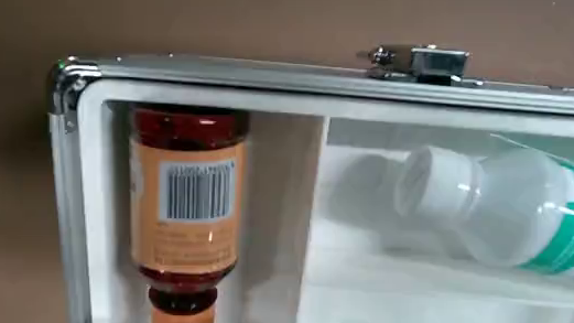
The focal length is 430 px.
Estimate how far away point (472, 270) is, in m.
0.187
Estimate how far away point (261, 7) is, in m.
0.238
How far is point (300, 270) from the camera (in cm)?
17.9
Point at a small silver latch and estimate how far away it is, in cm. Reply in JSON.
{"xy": [434, 65], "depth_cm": 13.3}
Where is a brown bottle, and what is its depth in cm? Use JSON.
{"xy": [186, 149], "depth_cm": 14.5}
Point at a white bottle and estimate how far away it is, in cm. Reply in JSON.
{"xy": [515, 206], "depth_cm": 14.8}
